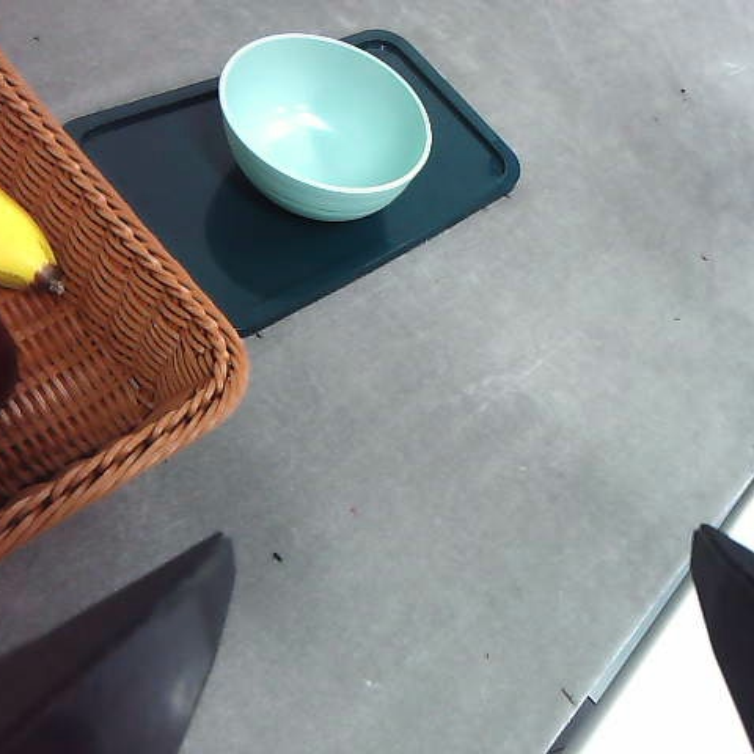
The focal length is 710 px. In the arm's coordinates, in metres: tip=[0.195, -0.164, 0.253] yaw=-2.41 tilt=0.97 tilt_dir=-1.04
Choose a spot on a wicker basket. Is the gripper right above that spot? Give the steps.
Wicker basket: pixel (134, 365)
Where the gripper would land: (316, 735)
Offset right in the image ≈ -0.107 m
Offset up in the image ≈ 0.153 m
Image right, in the arm's axes = (cos(yaw), sin(yaw)) = (cos(-2.41), sin(-2.41)) = (-0.744, -0.668)
Image up, in the arm's axes = (-sin(yaw), cos(yaw)) = (0.668, -0.744)
Move = offset right · image right + offset up · image up = -0.107 · (-0.744, -0.668) + 0.153 · (0.668, -0.744) = (0.182, -0.042) m
New position = tip + move = (0.195, -0.164) + (0.182, -0.042) = (0.377, -0.206) m
Length of the move = √(0.182² + (-0.042)²) = 0.187 m
Lined up (within 0.02 m)? 0.187 ≥ 0.02, so no
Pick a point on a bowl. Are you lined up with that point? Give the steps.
Bowl: pixel (330, 134)
Where the gripper would land: (316, 735)
Offset right in the image ≈ -0.033 m
Offset up in the image ≈ 0.349 m
Image right, in the arm's axes = (cos(yaw), sin(yaw)) = (cos(-2.41), sin(-2.41)) = (-0.744, -0.668)
Image up, in the arm's axes = (-sin(yaw), cos(yaw)) = (0.668, -0.744)
Move = offset right · image right + offset up · image up = -0.033 · (-0.744, -0.668) + 0.349 · (0.668, -0.744) = (0.258, -0.238) m
New position = tip + move = (0.195, -0.164) + (0.258, -0.238) = (0.453, -0.402) m
Length of the move = √(0.258² + (-0.238)²) = 0.351 m
Lined up (within 0.02 m)? 0.351 ≥ 0.02, so no
